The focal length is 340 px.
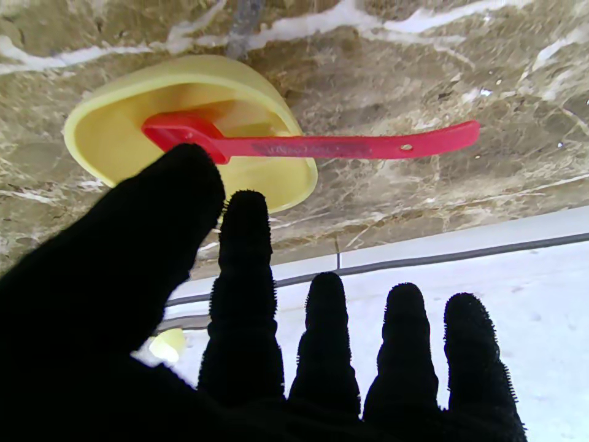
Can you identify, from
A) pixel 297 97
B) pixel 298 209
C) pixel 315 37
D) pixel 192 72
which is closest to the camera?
pixel 192 72

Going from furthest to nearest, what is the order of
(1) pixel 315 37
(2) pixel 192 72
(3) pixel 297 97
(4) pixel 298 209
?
(4) pixel 298 209
(3) pixel 297 97
(1) pixel 315 37
(2) pixel 192 72

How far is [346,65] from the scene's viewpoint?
159 mm

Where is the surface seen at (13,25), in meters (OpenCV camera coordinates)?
(-0.109, -0.076, 0.134)

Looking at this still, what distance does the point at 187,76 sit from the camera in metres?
0.12

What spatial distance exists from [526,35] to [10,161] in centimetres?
28.7

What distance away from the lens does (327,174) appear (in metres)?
0.24

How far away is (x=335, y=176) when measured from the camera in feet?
0.80

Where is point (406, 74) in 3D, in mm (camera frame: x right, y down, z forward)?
(56, -73, 166)

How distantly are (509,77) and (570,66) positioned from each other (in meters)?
0.03

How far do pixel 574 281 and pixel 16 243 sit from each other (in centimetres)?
45.9

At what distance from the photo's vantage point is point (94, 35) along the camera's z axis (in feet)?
0.46

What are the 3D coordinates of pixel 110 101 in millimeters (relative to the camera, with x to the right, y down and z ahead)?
(-68, -44, 127)

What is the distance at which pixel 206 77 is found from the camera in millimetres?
121

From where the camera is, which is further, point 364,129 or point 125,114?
point 364,129

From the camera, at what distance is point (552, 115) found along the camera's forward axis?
196 millimetres

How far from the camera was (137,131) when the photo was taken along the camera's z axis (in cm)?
15.3

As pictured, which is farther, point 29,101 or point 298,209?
point 298,209

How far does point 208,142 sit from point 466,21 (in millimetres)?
124

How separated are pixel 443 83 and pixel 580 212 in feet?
0.70

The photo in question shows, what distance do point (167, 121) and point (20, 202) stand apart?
0.568ft

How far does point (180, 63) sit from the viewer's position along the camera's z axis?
128mm
